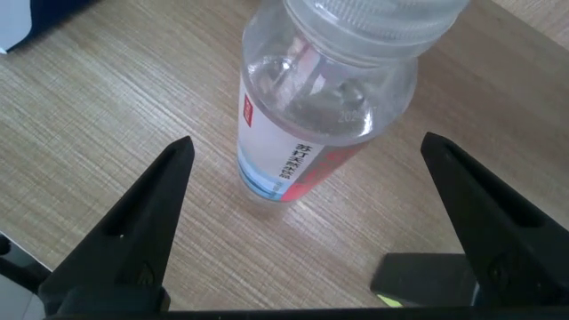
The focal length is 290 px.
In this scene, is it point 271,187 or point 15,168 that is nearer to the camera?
point 271,187

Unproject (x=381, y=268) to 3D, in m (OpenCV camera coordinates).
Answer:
(0.076, 0.087, 0.228)

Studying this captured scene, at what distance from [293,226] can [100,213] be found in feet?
0.473

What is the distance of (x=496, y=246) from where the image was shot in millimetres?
80

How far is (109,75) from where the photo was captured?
240 mm

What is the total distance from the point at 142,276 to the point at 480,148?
31.8cm

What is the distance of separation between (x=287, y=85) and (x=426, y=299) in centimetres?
14.9

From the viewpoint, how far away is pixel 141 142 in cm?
22.9

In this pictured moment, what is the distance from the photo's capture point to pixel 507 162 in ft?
0.954

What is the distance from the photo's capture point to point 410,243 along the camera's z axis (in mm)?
246

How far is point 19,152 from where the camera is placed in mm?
211

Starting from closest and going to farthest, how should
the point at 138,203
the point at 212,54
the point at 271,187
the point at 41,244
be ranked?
the point at 138,203 → the point at 271,187 → the point at 41,244 → the point at 212,54

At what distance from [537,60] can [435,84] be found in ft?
0.475

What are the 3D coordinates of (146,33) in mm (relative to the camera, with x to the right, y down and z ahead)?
(-124, -111, 257)

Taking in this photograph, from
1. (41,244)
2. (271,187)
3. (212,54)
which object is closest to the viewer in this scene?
(271,187)

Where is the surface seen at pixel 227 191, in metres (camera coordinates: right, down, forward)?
(-0.046, 0.027, 0.231)

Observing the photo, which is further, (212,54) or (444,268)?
(212,54)

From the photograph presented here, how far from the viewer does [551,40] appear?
0.348m

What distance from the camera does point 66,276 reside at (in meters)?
0.064

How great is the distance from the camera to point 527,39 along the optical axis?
1.121 feet

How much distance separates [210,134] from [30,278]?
68.5cm

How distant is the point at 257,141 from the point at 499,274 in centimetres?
8.8

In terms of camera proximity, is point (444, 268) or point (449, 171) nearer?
point (449, 171)
